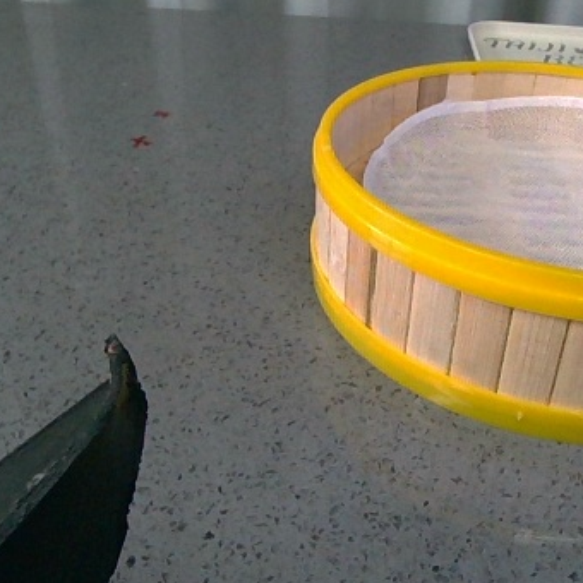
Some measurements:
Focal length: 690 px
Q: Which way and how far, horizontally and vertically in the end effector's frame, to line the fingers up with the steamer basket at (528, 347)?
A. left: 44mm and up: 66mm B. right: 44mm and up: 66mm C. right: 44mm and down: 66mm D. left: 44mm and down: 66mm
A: C
